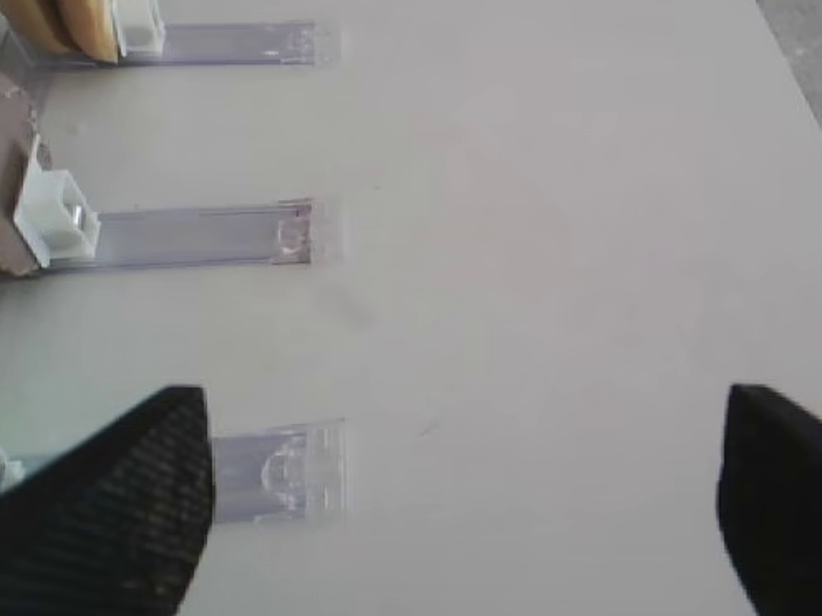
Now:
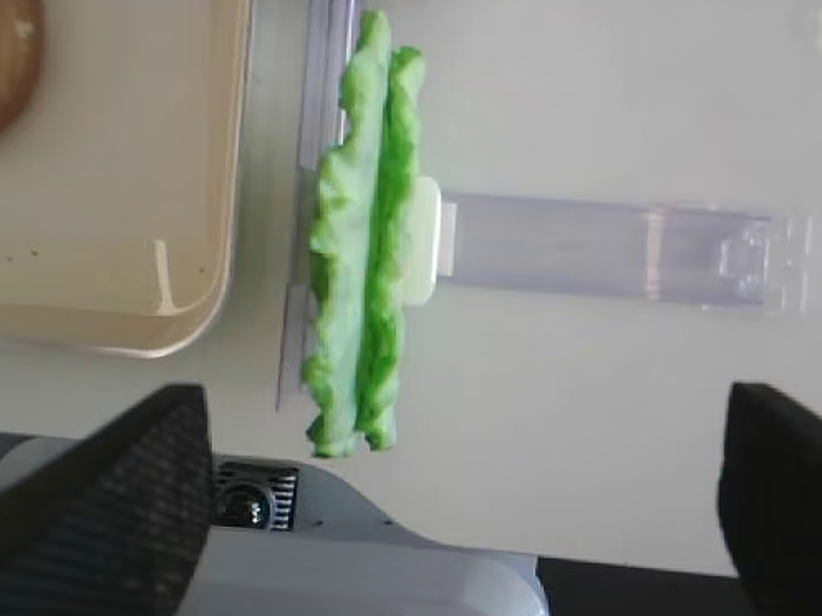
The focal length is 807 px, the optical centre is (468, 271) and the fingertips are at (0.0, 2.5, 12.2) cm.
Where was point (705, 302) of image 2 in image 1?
[258, 515]
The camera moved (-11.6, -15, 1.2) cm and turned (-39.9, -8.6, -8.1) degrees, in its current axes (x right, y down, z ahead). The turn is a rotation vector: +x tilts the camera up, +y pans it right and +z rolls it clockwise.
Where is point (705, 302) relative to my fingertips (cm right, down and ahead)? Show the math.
Match in image 1: (258, 515)
Lens distortion: small
Corrected for the turn = (258, 515) rotated by (39.9, 8.6, 8.1) degrees = (390, -96)
Shift in y = -96 - 302 = -398 px
Pixels from centre = -96 - 271 = -367 px
Depth = (focal length * move down - pixels from centre * move ahead) / shift = (807 * (-15) - (-367) * 1.2) / (-398) = (-12105 - (-440.4)) / (-398) = -11664.6 / (-398) = 29.3 cm
Right of the camera = (x - centre x) * depth / focal length = (705 - 468) * 29.3 / 807 = 8.6 cm
Down from the camera = (y - centre y) * depth / focal length = (302 - 271) * 29.3 / 807 = 1.1 cm
Offset = (right, down, depth) - fingertips = (8.6, 1.1, 29.3) - (0.0, 2.5, 12.2) = (8.6, -1.4, 17.1) cm
Is that point where the fingertips would close? no
